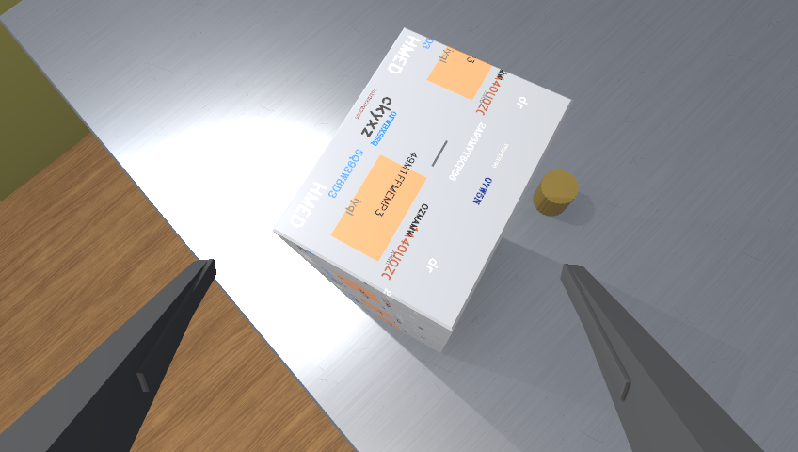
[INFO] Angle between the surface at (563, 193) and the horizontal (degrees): 0
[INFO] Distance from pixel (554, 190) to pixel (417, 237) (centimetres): 19
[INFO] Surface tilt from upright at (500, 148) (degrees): 90
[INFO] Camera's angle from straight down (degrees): 17
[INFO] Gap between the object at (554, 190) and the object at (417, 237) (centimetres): 3
